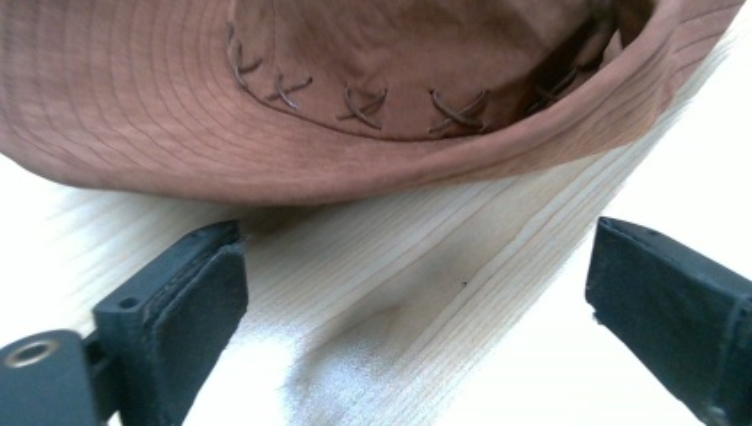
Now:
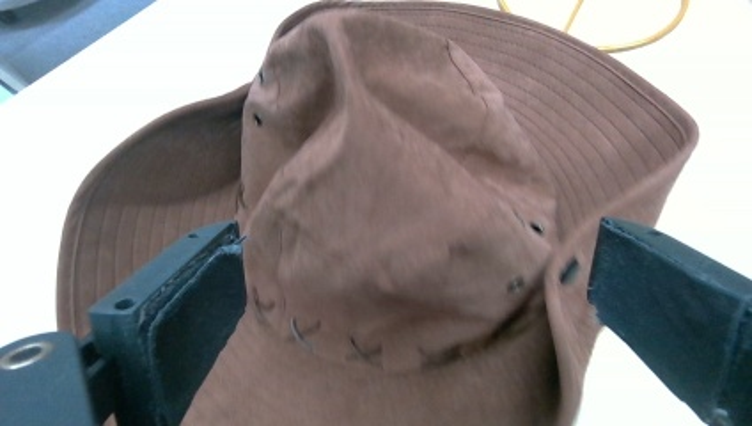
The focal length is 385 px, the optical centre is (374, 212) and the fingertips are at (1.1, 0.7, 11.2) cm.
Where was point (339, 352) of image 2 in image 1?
[331, 110]
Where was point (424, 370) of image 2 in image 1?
[429, 132]
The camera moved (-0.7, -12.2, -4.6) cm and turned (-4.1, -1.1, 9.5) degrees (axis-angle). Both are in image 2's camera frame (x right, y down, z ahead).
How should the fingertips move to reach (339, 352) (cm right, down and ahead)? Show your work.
Match in image 1: (331, 110)
Lens distortion: small
Corrected for the turn = (331, 110) rotated by (4.1, 1.1, -9.5) degrees = (319, 88)
Disparity in y = 88 - 352 = -264 px
Pixels from centre = 88 - 212 = -124 px
Depth = (focal length * move down - pixels from centre * move ahead) / disparity = (385 * (-12.2) - (-124) * (-4.6)) / (-264) = (-4697 - 570.4) / (-264) = -5267.4 / (-264) = 20.0 cm
Right of the camera = (x - centre x) * depth / focal length = (339 - 374) * 20.0 / 385 = -1.8 cm
Down from the camera = (y - centre y) * depth / focal length = (352 - 212) * 20.0 / 385 = 7.3 cm
Offset = (right, down, depth) - fingertips = (-1.8, 7.3, 20.0) - (1.1, 0.7, 11.2) = (-2.9, 6.6, 8.8) cm
Between the fingers? no
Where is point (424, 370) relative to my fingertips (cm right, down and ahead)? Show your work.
Match in image 1: (429, 132)
Lens distortion: small
Corrected for the turn = (429, 132) rotated by (4.1, 1.1, -9.5) degrees = (421, 94)
Disparity in y = 94 - 370 = -276 px
Pixels from centre = 94 - 212 = -118 px
Depth = (focal length * move down - pixels from centre * move ahead) / disparity = (385 * (-12.2) - (-118) * (-4.6)) / (-276) = (-4697 - 542.8) / (-276) = -5239.8 / (-276) = 19.0 cm
Right of the camera = (x - centre x) * depth / focal length = (424 - 374) * 19.0 / 385 = 2.5 cm
Down from the camera = (y - centre y) * depth / focal length = (370 - 212) * 19.0 / 385 = 7.8 cm
Offset = (right, down, depth) - fingertips = (2.5, 7.8, 19.0) - (1.1, 0.7, 11.2) = (1.4, 7.1, 7.8) cm
Between the fingers? no
